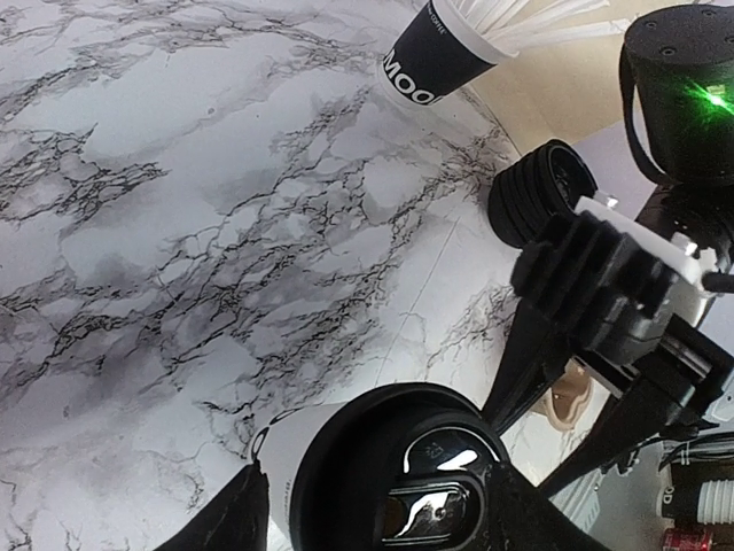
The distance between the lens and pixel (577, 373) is 34.6 centimeters.
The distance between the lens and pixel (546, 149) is 30.2 centimeters.
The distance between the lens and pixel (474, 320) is 31.6 centimeters.
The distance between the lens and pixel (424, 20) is 25.7 centimeters.
